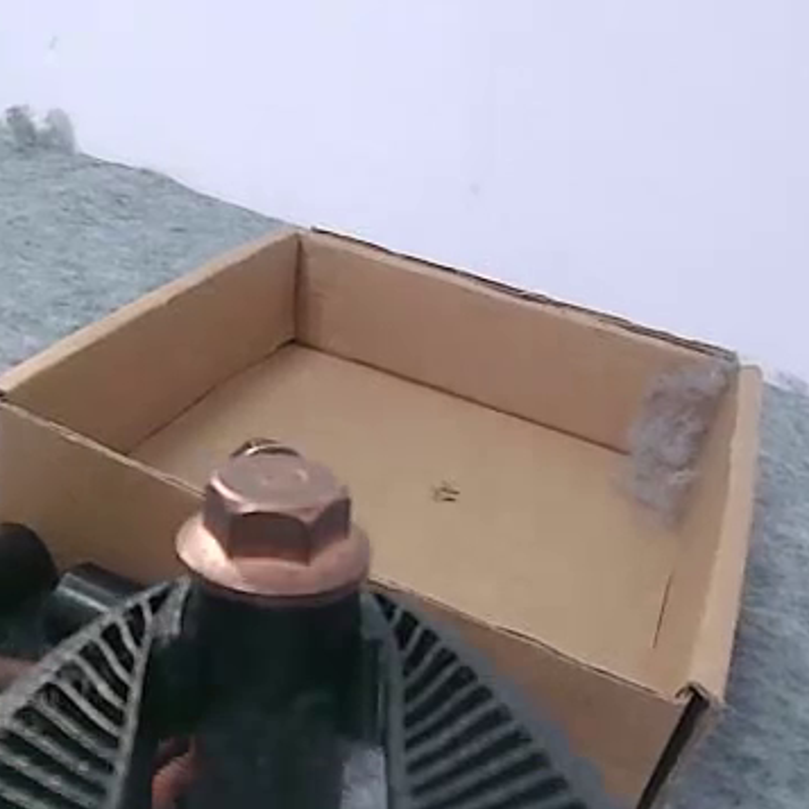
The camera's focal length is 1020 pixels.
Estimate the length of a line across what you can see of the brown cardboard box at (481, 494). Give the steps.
Actual span ~ 15.6 cm
Edge pixels: (89, 328), (738, 604)
Apparent span = sqrt((738 - 89)**2 + (604 - 328)**2) = 705 px
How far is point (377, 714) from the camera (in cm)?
10.9
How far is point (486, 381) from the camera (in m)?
0.329
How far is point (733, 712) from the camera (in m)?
0.229
